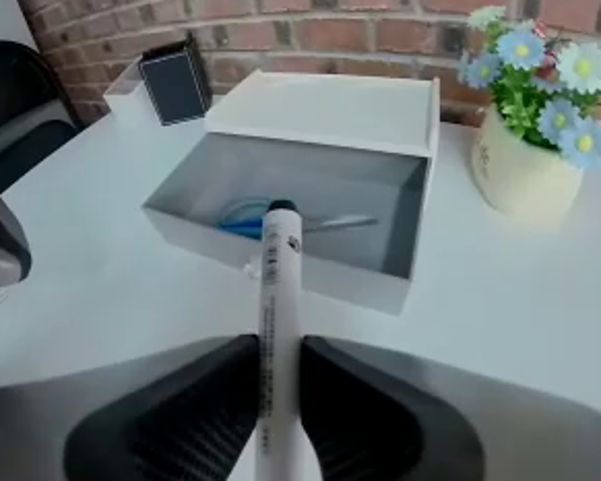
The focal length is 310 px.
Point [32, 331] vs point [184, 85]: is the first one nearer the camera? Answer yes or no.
yes

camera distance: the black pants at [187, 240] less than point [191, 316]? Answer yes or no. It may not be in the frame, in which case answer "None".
None

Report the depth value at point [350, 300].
0.247 m

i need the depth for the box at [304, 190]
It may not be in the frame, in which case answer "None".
0.330 m

